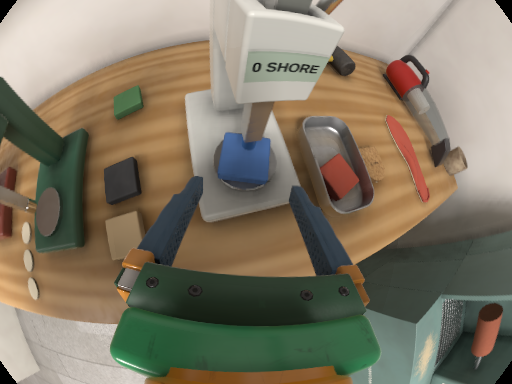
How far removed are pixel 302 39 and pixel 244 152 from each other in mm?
162

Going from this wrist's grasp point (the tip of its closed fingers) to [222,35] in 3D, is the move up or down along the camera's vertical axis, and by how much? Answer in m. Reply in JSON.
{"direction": "up", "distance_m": 0.107}

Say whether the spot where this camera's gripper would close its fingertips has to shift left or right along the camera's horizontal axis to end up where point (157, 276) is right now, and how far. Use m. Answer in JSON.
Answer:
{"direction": "left", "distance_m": 0.026}

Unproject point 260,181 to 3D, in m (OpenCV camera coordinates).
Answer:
(0.005, -0.012, 0.218)

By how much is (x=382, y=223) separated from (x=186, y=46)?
60.7 cm

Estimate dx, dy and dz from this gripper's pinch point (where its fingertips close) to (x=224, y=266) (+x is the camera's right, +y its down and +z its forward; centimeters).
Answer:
(-3.4, 10.3, 6.5)

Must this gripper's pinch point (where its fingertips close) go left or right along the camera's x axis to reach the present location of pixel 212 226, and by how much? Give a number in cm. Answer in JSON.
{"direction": "left", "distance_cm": 5.2}

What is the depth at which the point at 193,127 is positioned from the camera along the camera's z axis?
25.0 centimetres

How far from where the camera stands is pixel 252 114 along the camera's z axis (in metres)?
0.136

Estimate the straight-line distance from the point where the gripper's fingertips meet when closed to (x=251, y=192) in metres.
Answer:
0.068

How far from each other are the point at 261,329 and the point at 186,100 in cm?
31.5

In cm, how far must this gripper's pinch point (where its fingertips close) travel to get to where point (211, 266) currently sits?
13.1

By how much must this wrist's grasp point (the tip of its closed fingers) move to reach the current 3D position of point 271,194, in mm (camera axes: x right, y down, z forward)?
(28, 6, 72)

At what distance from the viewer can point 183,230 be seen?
108 mm

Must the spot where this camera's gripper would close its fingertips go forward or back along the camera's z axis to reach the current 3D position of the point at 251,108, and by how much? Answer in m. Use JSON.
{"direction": "back", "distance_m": 0.039}

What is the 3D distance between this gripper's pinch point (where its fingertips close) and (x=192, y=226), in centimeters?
11.9

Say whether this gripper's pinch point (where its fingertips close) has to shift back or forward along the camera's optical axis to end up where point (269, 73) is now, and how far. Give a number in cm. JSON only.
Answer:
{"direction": "back", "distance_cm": 8.7}

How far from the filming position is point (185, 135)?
277 mm

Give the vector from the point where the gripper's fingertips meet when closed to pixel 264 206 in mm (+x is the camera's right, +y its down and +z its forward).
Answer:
(19, 21, 70)

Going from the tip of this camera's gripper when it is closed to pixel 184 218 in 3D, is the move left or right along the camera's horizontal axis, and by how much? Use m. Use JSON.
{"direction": "left", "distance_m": 0.037}
